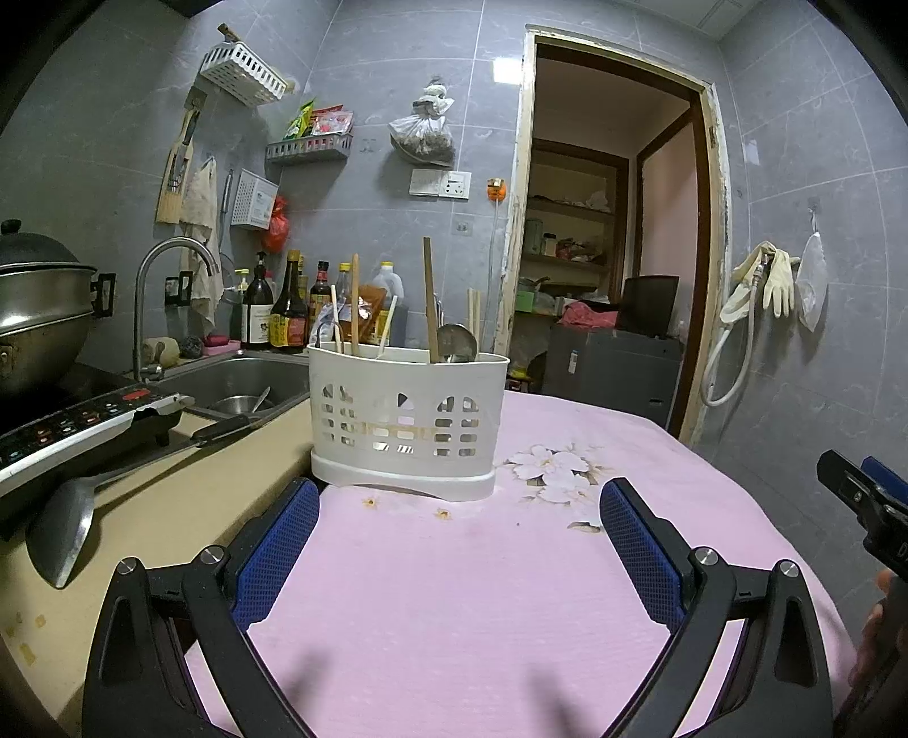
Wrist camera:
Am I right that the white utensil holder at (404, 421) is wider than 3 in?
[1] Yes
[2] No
1
